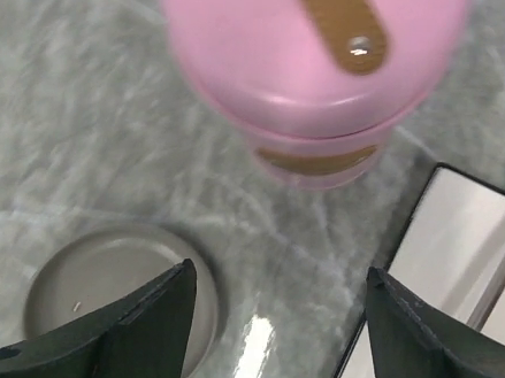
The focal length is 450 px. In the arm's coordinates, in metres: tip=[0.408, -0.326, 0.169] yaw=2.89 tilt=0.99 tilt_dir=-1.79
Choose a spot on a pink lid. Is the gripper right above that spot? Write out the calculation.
Pink lid: at (246, 43)
Where the gripper would land: (302, 274)
Gap right in the image ≈ -0.010 m
Gap up in the image ≈ 0.074 m
Image right, in the arm's axes = (cos(yaw), sin(yaw)) = (cos(2.89), sin(2.89)) = (-0.969, 0.249)
Image up, in the arm's axes = (-sin(yaw), cos(yaw)) = (-0.249, -0.969)
Move = gap right × image right + gap up × image up = -0.010 × (-0.969, 0.249) + 0.074 × (-0.249, -0.969) = (-0.009, -0.074) m
Target = tip + move = (0.408, -0.326) + (-0.009, -0.074) = (0.399, -0.400) m
Length of the move = √((-0.009)² + (-0.074)²) = 0.075 m
Lined up (within 0.02 m)? 0.075 ≥ 0.02, so no
